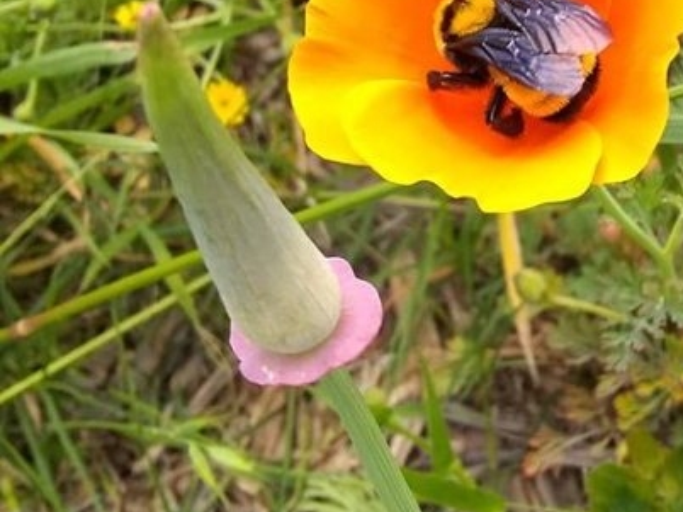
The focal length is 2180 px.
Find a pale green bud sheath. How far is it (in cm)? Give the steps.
Location: (233, 208)
Edges: (141, 11), (308, 347)
Size in pixels = √((308 − 141)² + (347 − 11)²) = 375 px
Real size ≈ 4.0 cm
Distance = focal length × real size ÷ size in pixels = 2180 × 4.0 ÷ 375 = 23.3 cm
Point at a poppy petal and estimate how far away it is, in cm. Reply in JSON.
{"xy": [644, 34], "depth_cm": 27.2}
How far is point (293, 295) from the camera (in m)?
0.241
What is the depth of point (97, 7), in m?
0.412
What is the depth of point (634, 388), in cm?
36.7
